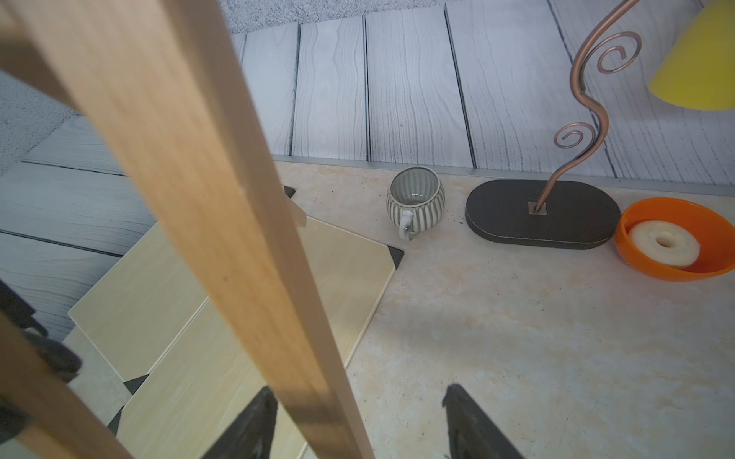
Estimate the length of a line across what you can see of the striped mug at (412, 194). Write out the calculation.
Actual size ≈ 10.4 cm
Opposite edges: (401, 172), (430, 227)
Apparent size = √((430 - 401)² + (227 - 172)²) = 62 px
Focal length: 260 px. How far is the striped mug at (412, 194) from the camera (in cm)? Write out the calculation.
Distance = focal length × actual size / apparent size = 260 × 10.4 / 62 = 43.6 cm
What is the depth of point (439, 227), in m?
0.456
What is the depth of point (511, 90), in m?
0.403
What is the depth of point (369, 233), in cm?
48.2
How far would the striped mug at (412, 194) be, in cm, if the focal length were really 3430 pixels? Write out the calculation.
Distance = focal length × actual size / apparent size = 3430 × 10.4 / 62 = 575.4 cm
